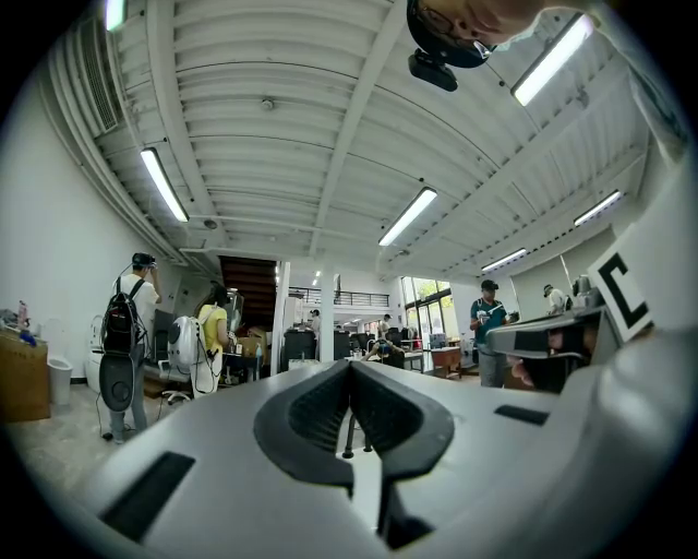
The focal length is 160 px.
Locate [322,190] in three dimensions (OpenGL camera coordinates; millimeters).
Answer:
(-333, 1174, -2024)

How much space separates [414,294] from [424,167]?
491.0 centimetres

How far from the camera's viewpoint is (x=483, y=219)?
8.013ft

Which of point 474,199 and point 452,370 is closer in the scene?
point 474,199

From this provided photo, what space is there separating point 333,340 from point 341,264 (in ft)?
5.245

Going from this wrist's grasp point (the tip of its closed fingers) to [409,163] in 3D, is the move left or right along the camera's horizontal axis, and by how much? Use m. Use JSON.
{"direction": "right", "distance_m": 0.718}

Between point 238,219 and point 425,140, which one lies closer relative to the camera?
point 425,140

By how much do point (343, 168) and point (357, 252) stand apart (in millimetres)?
2068

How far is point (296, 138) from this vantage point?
4.391 feet

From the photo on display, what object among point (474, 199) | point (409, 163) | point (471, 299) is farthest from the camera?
point (471, 299)

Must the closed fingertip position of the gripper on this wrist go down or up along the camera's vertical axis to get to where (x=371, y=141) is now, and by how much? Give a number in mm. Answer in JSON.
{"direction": "up", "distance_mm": 1479}

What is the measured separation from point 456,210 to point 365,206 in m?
1.442

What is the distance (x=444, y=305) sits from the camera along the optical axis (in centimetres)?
587.1

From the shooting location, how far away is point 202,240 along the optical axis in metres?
2.723

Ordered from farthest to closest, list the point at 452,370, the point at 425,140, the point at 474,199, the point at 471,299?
the point at 471,299 > the point at 452,370 > the point at 474,199 > the point at 425,140

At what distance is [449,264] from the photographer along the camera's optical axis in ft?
13.932

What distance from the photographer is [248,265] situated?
342.1 cm

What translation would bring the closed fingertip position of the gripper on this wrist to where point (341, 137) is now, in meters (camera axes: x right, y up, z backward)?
(-0.058, 1.355, -1.127)

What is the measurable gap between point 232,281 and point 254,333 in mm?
1657

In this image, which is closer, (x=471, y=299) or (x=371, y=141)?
(x=371, y=141)

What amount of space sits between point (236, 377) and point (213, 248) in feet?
7.989

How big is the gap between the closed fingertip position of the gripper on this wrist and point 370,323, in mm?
6047

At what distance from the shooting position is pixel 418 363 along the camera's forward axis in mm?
3427

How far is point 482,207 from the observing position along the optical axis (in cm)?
216.6

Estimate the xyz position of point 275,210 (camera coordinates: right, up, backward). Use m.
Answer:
(-1.098, 1.050, -2.297)

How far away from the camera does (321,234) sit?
2.948 m

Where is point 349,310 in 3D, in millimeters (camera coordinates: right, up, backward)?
(72, -1057, -5415)
